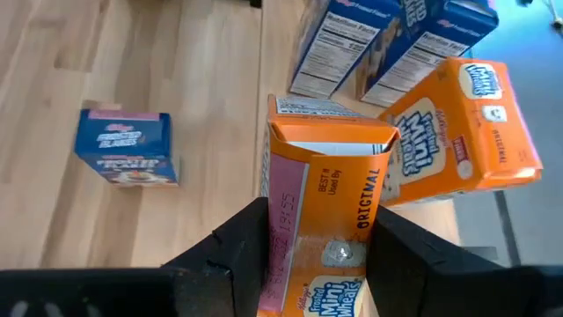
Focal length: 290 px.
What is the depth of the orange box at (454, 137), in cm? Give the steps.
True size: about 7.5 cm
Edge pixels: (443, 62), (463, 191)
Apparent size = sqrt((463 - 443)^2 + (191 - 62)^2) = 131 px
Distance = focal length * true size / apparent size = 290 * 7.5 / 131 = 16.6 cm
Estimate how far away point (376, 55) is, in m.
0.259
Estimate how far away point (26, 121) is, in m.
0.337
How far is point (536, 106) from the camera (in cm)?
193.9
